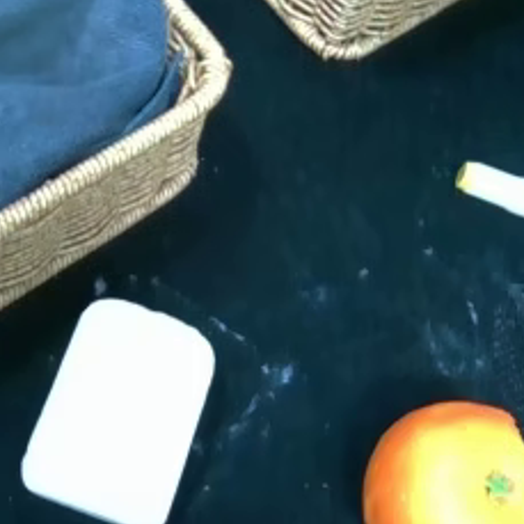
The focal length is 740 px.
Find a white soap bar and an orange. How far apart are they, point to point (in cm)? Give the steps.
White soap bar: at (106, 458), depth: about 28.4 cm
Orange: at (461, 518), depth: about 26.4 cm
Gap across the image: about 13.0 cm
Depth gap = 28.4 - 26.4 = 2.0 cm
Total distance = sqrt(gap across the image^2 + depth gap^2) = sqrt(13.0^2 + 2.0^2) = 13.2 cm
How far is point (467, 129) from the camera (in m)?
0.392
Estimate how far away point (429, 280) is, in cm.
35.6
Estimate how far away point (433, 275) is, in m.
0.358
